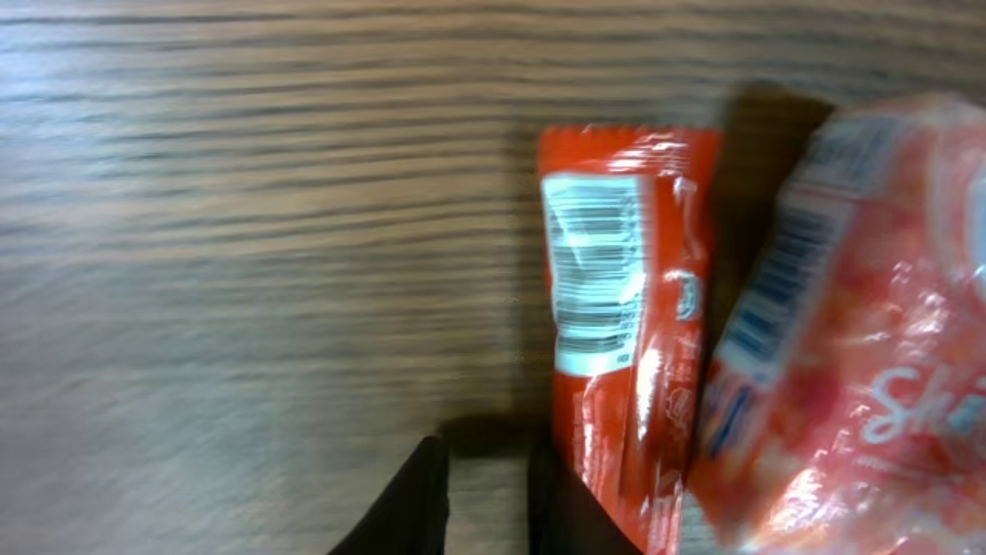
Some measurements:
**In camera terms, does the TCP go up or down to point at the packet at (624, 176)?**
up

**Left or right: where is the packet at (624, 176) relative to the jaws?**
right

